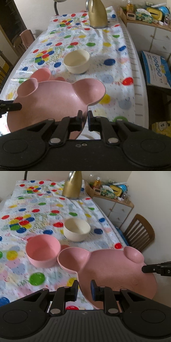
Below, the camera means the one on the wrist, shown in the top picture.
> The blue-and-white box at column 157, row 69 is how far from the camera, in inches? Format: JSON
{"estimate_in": 27.3}
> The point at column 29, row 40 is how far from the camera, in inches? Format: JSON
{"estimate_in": 42.9}
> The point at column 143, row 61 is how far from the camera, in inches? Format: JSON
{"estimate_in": 30.4}
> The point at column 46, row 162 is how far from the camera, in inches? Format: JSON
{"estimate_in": 1.4}
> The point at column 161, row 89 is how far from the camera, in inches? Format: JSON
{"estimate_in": 24.0}
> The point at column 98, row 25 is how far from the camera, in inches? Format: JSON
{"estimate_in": 24.4}
